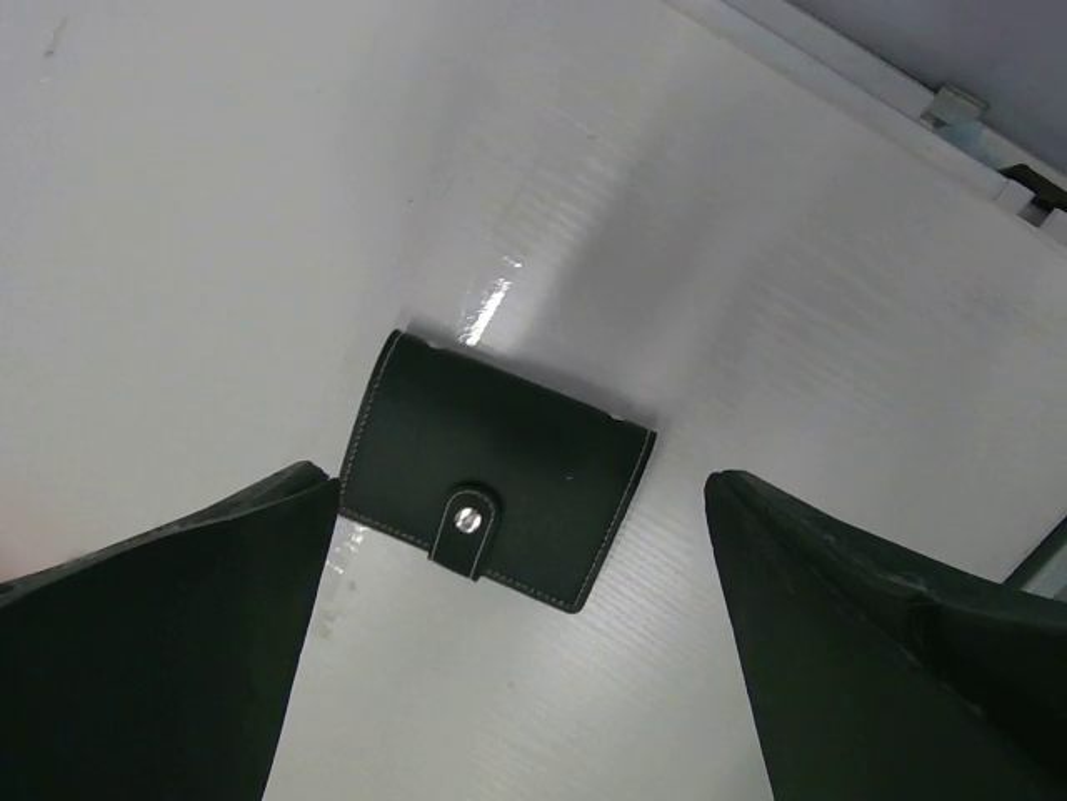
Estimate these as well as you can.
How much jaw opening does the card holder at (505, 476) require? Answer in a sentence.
The width across the card holder at (505, 476) works out to 0.106 metres.
